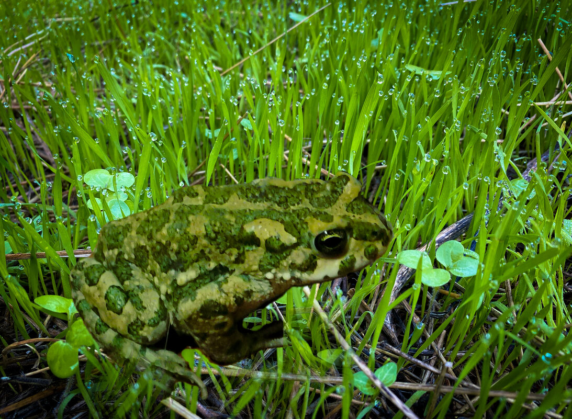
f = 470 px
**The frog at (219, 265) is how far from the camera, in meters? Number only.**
0.102

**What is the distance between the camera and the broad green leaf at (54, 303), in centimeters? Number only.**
10.6

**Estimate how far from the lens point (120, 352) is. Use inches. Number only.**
3.9

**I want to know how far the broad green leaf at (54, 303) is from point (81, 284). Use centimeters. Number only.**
1.0

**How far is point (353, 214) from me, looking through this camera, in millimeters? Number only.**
103

